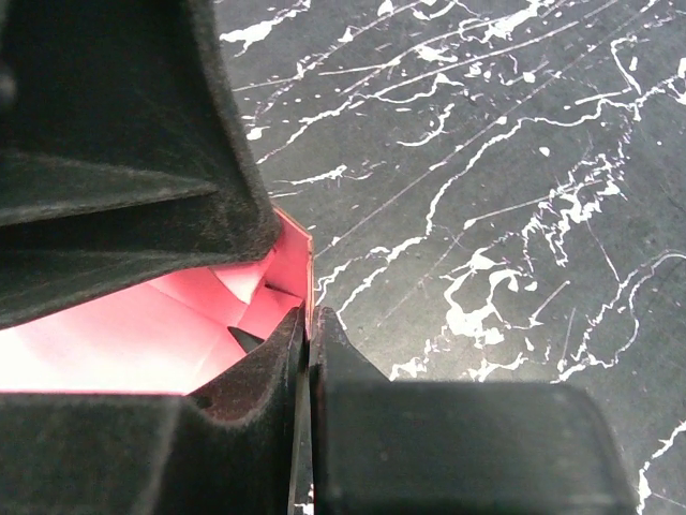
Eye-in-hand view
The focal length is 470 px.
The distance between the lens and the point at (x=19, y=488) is 0.03 meters.
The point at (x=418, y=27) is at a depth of 0.27 meters.
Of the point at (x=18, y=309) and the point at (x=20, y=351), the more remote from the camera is the point at (x=20, y=351).
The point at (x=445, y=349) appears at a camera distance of 0.19 meters.
